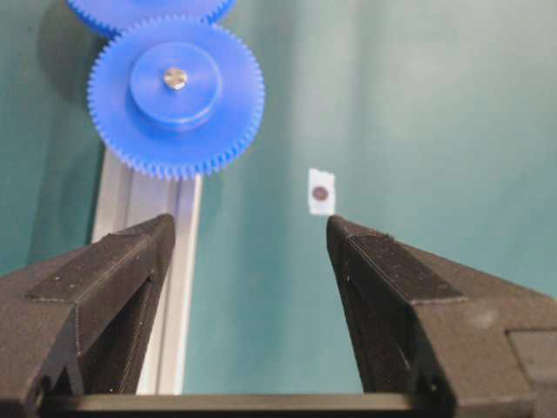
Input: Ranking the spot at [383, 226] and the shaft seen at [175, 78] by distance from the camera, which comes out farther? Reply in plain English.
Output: The spot at [383, 226], it's more distant.
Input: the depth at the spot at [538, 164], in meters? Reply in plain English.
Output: Estimated at 0.393 metres.
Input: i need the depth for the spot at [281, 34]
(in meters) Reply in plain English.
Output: About 0.415 metres.
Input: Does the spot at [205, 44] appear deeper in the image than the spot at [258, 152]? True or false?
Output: false
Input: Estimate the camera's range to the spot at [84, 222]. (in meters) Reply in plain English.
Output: Looks like 0.351 metres.
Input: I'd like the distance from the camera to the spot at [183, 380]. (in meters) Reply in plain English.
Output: The camera is 0.329 metres from the spot at [183, 380].
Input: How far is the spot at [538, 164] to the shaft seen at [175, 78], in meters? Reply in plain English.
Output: Around 0.262 metres, point to point.
